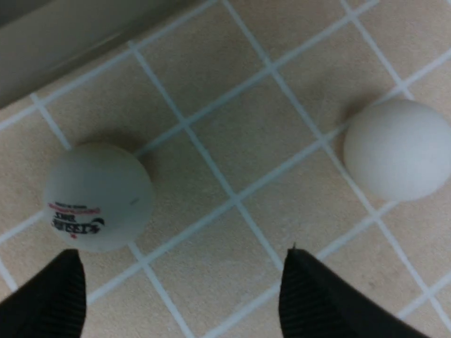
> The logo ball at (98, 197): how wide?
The physical width of the logo ball at (98, 197) comes out to 38 mm.
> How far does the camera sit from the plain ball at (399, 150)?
The estimated depth of the plain ball at (399, 150) from the camera is 161 mm.
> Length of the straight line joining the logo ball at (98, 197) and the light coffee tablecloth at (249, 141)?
The distance separating the logo ball at (98, 197) and the light coffee tablecloth at (249, 141) is roughly 80 mm.
